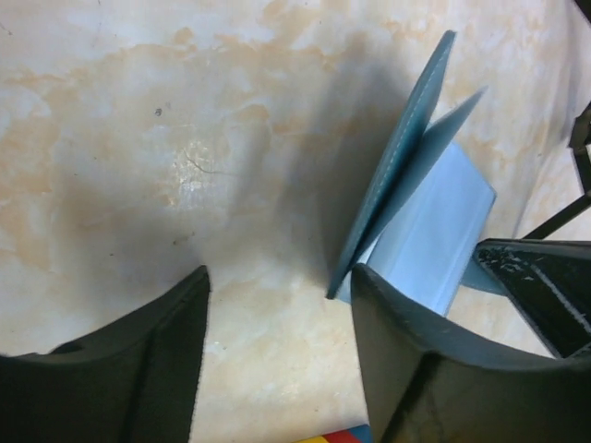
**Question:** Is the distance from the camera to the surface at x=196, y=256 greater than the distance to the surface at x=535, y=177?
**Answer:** no

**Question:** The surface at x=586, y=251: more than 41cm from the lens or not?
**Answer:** no

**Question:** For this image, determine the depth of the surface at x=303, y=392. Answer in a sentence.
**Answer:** I'd say 20.0cm.

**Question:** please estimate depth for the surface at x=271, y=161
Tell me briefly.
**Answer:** About 16.0cm.

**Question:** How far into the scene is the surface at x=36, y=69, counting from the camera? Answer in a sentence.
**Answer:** That's 10.7cm.

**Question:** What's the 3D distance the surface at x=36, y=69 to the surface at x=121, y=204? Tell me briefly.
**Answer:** Close to 4.5cm.

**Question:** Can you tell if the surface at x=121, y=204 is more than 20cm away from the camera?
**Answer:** no

